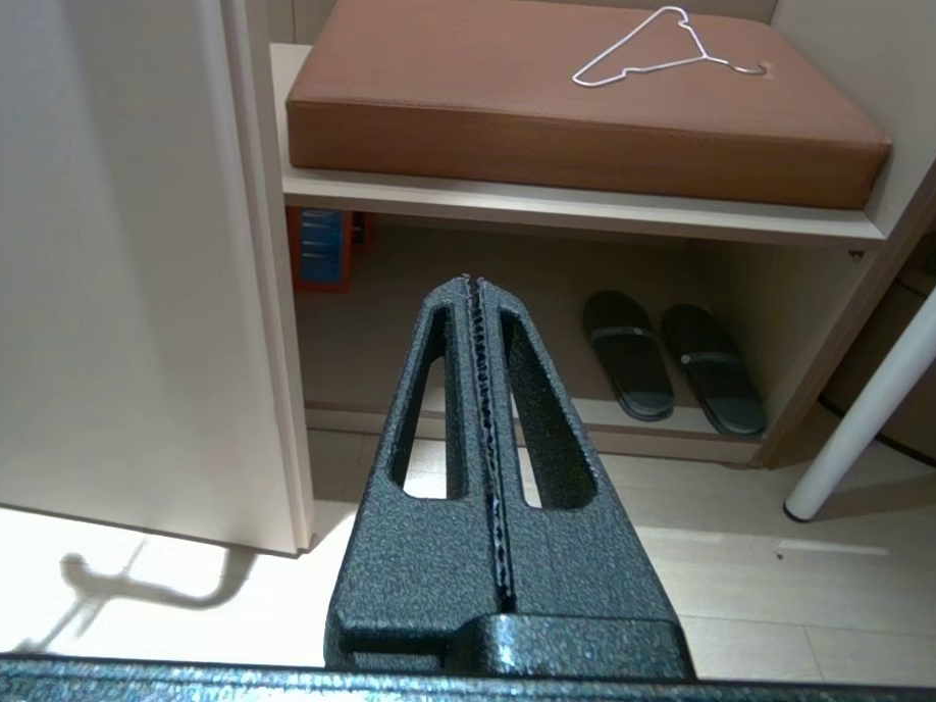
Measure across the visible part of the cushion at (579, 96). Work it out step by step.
Physical span ≈ 66.7 cm
Opposite edges: (299, 75), (869, 119)
Span in pixels = √((869 − 299)² + (119 − 75)²) = 572 px
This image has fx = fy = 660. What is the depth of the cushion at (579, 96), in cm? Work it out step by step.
Depth = focal length × physical span ÷ span in pixels = 660 × 66.7 ÷ 572 = 77.0 cm
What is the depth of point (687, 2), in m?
1.06
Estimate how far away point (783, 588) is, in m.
0.87
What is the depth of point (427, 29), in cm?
91.2
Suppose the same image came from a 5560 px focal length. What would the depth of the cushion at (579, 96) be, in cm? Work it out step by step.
Depth = focal length × physical span ÷ span in pixels = 5560 × 66.7 ÷ 572 = 648.3 cm
